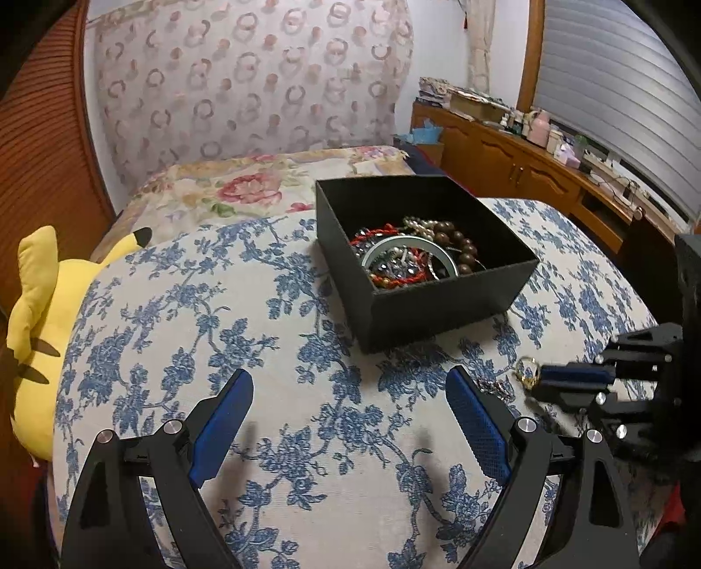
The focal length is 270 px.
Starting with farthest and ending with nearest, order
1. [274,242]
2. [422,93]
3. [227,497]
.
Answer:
[422,93]
[274,242]
[227,497]

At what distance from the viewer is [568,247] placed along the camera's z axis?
276 millimetres

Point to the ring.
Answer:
[528,372]

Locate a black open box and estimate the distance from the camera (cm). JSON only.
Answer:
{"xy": [443, 301], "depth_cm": 14.2}

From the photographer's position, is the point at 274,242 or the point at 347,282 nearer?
the point at 347,282

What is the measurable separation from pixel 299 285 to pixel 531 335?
0.614ft

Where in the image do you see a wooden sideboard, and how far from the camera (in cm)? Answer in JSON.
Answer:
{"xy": [525, 166], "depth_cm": 109.5}

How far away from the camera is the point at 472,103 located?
1.25 m

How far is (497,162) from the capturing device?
126.4 cm

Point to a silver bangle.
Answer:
(409, 256)

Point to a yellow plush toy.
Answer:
(39,324)

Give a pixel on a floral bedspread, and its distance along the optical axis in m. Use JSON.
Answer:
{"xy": [246, 187], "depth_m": 0.922}

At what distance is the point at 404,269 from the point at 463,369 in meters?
0.10

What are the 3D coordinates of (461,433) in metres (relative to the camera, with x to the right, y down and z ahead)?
(0.063, 0.077, 0.130)

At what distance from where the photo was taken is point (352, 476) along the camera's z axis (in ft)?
0.38

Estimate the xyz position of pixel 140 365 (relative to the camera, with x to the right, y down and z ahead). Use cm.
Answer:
(-14.6, 4.7, 14.2)

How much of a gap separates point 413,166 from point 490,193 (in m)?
0.61

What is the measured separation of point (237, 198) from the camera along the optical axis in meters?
0.86

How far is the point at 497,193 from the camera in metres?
1.34

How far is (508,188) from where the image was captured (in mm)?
1254

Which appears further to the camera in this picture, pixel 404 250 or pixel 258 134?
pixel 258 134

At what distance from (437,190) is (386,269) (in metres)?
0.11

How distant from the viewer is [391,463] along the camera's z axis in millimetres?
120
